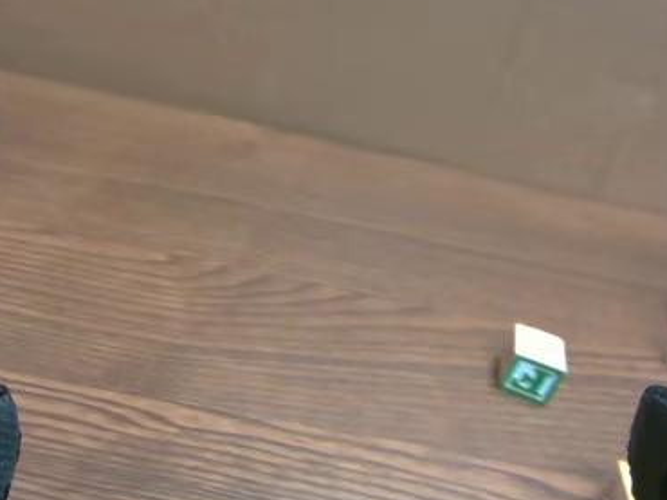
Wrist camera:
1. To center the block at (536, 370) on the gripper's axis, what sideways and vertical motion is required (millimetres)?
128 millimetres right and 160 millimetres down
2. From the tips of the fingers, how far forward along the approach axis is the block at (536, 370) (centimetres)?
around 19.2 centimetres
